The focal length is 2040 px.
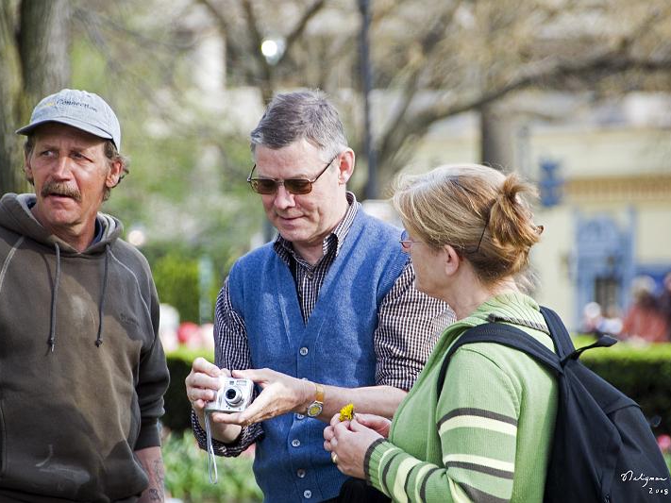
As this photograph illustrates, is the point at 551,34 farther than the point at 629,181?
No

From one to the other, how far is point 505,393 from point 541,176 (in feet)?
160

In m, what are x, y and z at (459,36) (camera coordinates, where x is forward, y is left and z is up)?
(29.56, -1.79, 3.12)

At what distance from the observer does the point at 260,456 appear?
6.62 m

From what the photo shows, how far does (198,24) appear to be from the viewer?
35.3m

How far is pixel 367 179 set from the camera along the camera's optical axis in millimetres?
28197

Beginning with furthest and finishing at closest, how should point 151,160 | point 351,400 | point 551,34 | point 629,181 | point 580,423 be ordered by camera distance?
point 629,181 → point 151,160 → point 551,34 → point 351,400 → point 580,423

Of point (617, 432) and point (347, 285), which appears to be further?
point (347, 285)

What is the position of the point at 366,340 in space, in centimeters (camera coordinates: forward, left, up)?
(646, -10, -28)

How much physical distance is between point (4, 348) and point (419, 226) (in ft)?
4.72

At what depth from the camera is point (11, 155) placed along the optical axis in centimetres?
1289

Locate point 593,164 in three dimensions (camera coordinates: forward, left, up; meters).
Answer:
(66.23, -8.36, 2.82)

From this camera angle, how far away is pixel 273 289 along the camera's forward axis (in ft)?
21.9

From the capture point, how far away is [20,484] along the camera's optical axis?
5993mm

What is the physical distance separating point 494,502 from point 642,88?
26170mm

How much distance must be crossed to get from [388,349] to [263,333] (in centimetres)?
45

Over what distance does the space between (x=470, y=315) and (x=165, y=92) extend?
29.0 metres

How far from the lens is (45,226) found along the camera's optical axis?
6.55 metres

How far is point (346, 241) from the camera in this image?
6653 millimetres

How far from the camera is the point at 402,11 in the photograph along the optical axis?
1249 inches

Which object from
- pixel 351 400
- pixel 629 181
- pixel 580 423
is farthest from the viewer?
pixel 629 181

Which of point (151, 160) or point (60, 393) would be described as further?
point (151, 160)

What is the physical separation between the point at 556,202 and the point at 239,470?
81.5ft
